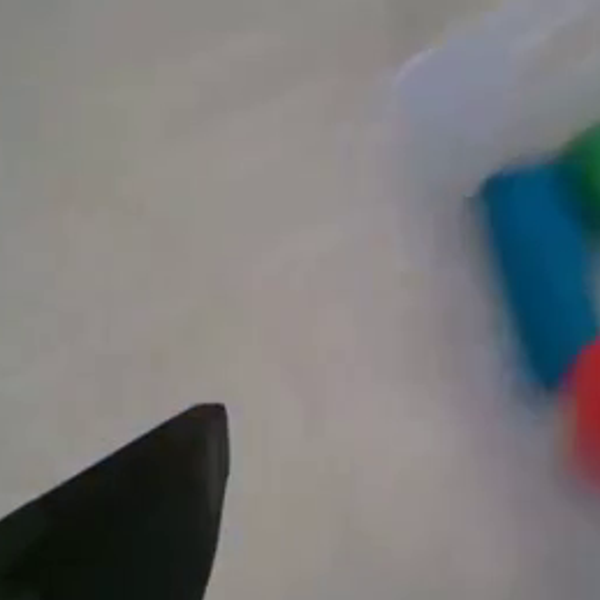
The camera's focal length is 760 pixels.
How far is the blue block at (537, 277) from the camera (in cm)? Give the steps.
Actual size ≈ 2.8 cm
Endpoints: (501, 289), (598, 257)
Size in pixels = √((598 − 501)² + (289 − 257)²) = 102 px
Depth = focal length × actual size ÷ size in pixels = 760 × 2.8 ÷ 102 = 20.9 cm
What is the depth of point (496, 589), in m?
0.209
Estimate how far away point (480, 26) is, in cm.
27.1
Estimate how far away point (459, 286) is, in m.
0.241
